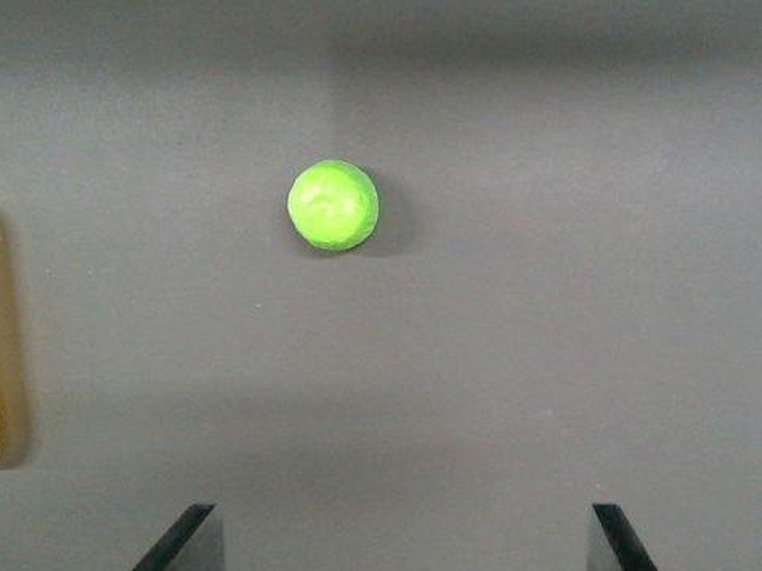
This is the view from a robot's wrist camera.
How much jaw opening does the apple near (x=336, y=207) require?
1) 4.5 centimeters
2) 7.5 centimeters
2)
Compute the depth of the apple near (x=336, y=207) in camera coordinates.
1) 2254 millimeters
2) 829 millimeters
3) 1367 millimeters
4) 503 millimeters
4)
